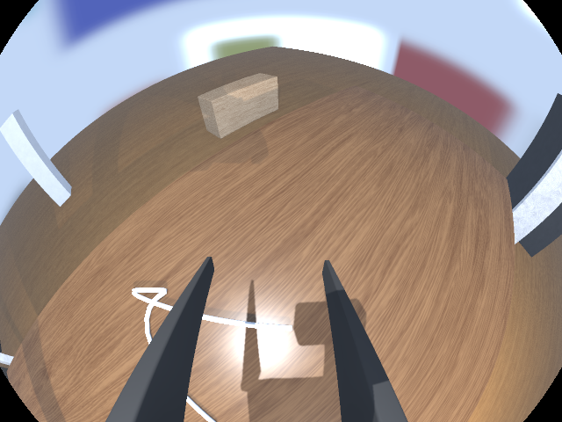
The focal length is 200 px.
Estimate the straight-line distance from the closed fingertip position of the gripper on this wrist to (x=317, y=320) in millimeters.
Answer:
112

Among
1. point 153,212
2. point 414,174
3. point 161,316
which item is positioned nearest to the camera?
point 161,316

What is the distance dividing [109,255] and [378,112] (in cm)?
63.6

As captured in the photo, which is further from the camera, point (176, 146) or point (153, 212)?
point (176, 146)

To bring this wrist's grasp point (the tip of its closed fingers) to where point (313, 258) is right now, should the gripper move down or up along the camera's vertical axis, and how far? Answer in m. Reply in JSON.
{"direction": "down", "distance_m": 0.021}

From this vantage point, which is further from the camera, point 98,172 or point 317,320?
point 98,172

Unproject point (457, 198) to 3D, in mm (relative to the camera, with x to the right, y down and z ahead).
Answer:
(330, -24, 269)

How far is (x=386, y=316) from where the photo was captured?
17.7 cm

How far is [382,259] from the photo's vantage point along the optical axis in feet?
0.709

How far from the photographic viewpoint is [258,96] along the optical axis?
1488 mm

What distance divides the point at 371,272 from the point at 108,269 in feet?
1.172

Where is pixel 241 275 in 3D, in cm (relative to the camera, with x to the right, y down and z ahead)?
(-4.3, 7.2, 21.1)

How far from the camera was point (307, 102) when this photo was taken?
1.859m

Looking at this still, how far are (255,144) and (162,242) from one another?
8.88 inches

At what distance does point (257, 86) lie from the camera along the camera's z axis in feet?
4.636

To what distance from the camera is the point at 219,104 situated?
4.172 ft

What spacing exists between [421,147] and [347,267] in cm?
34.3

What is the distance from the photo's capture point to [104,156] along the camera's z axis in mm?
1544

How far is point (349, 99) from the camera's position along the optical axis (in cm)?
46.7

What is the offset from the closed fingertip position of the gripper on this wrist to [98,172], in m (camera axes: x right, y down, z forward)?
(-1.814, -0.415, 1.269)

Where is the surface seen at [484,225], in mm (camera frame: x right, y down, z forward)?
(378, 27, 233)

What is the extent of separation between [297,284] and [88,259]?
0.332 m

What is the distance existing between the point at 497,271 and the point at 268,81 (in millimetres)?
1808

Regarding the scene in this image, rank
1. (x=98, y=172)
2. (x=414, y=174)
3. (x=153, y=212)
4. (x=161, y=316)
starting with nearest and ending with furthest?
(x=161, y=316) → (x=153, y=212) → (x=414, y=174) → (x=98, y=172)

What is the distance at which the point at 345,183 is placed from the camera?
0.287m

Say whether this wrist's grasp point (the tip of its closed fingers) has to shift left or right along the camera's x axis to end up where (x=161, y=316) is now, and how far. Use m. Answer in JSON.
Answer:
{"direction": "left", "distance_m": 0.130}
